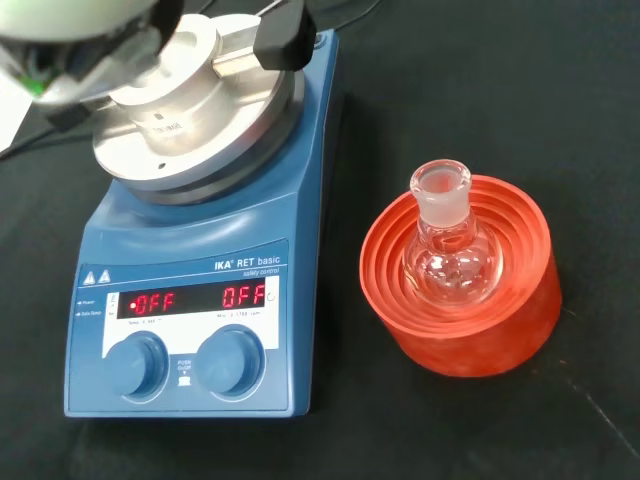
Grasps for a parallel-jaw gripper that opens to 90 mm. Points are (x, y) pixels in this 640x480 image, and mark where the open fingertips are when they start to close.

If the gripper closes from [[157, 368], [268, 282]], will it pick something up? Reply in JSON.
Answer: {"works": false, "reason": "slips"}

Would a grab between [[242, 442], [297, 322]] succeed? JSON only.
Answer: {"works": false, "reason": "misses"}

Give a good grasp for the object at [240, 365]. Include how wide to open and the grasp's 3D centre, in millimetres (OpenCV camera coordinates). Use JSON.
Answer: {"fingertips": [[214, 415], [241, 311]], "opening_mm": 55, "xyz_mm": [-50, 65, 326]}

